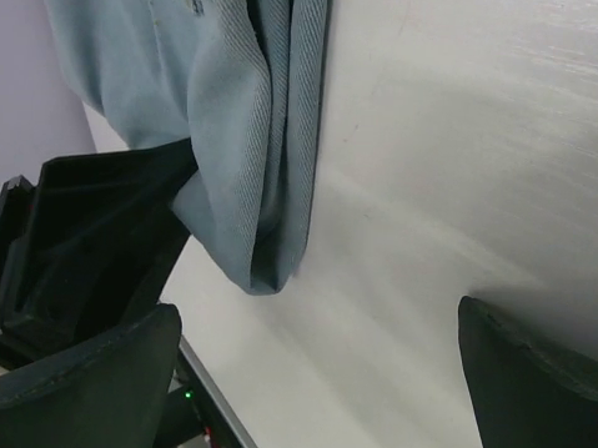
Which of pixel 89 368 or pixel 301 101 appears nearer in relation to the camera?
pixel 89 368

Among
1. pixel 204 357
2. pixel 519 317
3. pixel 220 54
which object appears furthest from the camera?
pixel 204 357

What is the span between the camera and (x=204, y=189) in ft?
0.765

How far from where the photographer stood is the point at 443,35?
0.120 m

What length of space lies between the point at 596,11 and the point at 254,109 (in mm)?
114

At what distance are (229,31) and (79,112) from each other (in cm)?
56.6

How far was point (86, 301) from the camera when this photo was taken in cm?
21.8

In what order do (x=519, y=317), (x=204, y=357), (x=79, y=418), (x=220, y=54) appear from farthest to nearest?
(x=204, y=357) > (x=220, y=54) > (x=519, y=317) > (x=79, y=418)

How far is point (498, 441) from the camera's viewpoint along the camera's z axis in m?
0.111

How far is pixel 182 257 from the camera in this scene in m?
0.443

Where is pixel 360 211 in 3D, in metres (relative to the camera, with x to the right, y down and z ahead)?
(0.022, -0.004, 0.176)

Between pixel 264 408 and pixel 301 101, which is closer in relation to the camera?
pixel 301 101

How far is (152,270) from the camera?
0.246 metres

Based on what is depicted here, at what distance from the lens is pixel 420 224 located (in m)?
0.150

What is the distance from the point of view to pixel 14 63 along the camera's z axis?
1.983 feet

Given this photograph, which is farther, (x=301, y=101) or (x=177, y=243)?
(x=177, y=243)

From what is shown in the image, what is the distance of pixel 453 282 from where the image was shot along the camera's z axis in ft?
0.474

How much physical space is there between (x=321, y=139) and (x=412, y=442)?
0.419ft

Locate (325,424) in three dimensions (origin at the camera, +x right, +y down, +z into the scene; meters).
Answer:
(0.015, 0.115, 0.276)

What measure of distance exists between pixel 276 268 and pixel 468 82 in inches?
5.72

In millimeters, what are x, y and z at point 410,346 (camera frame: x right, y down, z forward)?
(40, 45, 175)

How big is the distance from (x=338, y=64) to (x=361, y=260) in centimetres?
7.1

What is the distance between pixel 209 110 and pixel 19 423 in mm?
138
